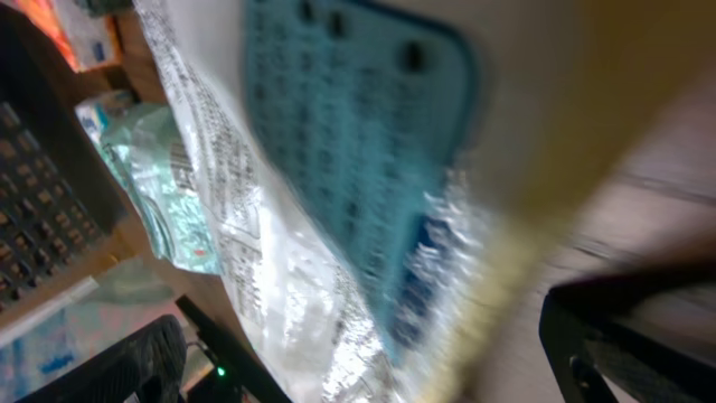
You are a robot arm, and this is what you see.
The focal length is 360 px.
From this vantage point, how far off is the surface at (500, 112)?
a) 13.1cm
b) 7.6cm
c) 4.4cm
b
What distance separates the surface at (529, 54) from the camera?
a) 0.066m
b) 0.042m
a
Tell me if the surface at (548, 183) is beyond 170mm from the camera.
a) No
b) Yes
a
